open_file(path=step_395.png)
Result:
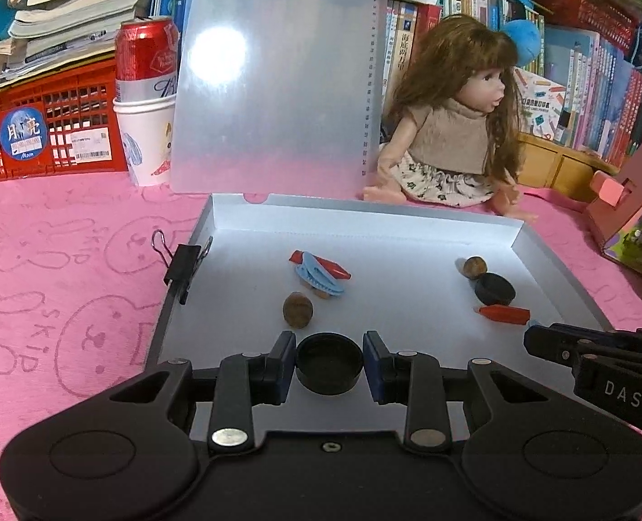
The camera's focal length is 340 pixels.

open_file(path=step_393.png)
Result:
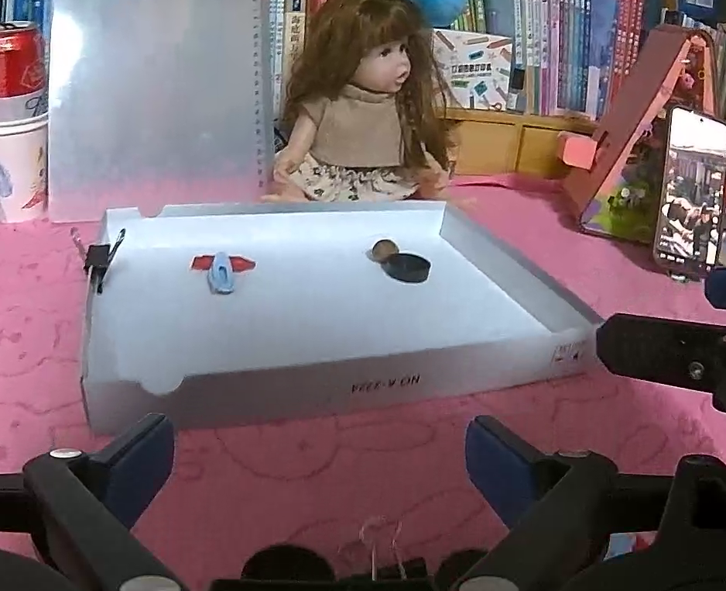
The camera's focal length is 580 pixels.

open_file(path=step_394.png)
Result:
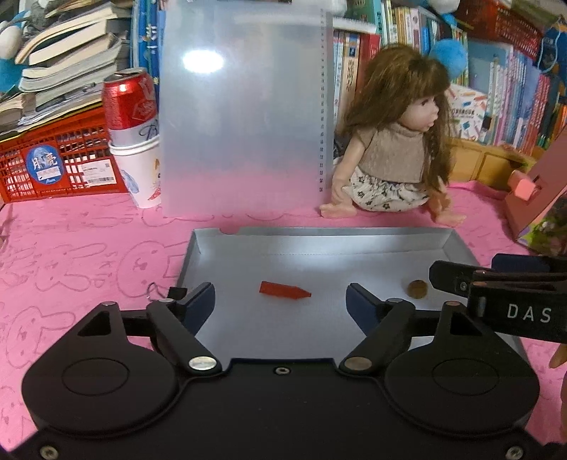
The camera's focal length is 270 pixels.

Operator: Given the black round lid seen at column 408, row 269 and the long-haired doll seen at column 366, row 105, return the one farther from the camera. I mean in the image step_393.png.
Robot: The long-haired doll
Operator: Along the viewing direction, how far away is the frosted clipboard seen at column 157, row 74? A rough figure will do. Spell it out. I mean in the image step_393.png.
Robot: Twenty inches
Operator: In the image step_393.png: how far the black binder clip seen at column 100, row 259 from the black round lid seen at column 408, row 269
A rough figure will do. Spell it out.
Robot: Nine inches
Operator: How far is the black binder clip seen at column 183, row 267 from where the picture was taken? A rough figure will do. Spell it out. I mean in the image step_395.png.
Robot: Seven inches
